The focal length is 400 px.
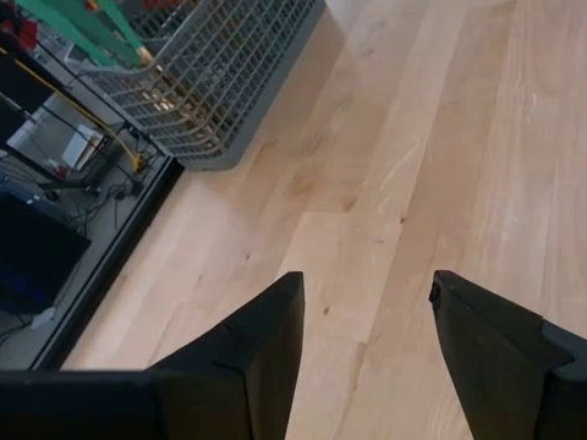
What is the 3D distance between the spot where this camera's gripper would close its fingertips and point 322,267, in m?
0.192

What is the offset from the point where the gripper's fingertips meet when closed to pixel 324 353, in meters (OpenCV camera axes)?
(0.001, 0.067, 0.149)

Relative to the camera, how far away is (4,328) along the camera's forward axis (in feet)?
7.395

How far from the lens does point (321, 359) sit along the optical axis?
257mm

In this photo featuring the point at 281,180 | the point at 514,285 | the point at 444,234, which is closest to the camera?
the point at 514,285

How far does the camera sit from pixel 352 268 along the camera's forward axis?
0.930 ft

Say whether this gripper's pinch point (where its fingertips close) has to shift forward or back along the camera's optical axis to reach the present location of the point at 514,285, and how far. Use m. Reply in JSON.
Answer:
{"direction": "forward", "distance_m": 0.109}

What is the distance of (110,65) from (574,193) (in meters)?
0.402

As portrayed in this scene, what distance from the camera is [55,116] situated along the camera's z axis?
2.862 metres

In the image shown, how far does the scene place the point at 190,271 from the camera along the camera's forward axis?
379 mm

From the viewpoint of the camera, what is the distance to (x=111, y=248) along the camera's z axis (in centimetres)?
44.7

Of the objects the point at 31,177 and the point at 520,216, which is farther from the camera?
the point at 31,177

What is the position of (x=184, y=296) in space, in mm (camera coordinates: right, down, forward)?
(-97, 68, 363)

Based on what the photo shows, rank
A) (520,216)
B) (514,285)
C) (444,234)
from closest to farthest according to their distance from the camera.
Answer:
(514,285), (520,216), (444,234)

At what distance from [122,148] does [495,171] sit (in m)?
2.850

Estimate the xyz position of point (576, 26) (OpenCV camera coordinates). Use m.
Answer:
(0.230, -0.158, 0.301)

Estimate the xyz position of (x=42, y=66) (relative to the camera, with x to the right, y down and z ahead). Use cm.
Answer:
(-158.0, -97.0, 265.2)

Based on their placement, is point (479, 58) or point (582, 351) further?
point (479, 58)

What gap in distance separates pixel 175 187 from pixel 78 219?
2327 mm

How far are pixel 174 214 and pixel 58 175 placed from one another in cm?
263.8

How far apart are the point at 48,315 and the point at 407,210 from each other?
2288 millimetres

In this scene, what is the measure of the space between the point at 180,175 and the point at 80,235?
2.070 m

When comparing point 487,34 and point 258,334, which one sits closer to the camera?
point 258,334

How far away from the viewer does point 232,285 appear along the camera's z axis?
1.112ft

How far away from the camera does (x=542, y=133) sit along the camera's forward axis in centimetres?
26.3

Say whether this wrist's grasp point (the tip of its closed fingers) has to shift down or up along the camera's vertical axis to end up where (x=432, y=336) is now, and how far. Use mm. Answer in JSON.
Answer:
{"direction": "down", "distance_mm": 48}

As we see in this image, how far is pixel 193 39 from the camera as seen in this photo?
0.377 metres
